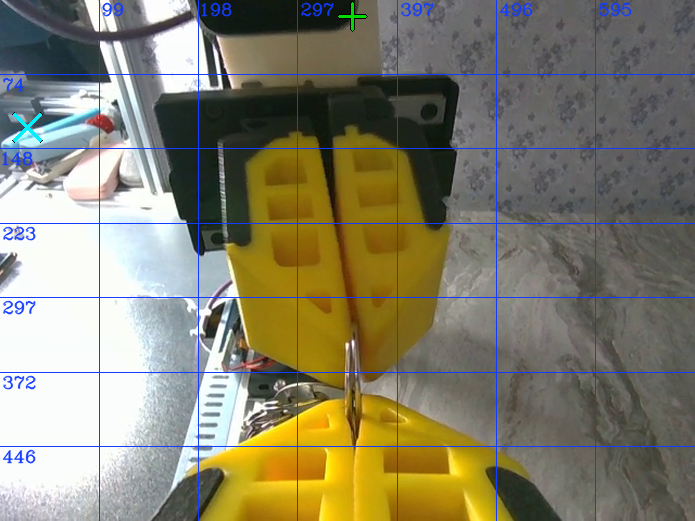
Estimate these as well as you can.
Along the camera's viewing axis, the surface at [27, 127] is 99.5 cm out.
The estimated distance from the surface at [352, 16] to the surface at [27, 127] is 118.7 cm.
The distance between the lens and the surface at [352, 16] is 12.0 cm.
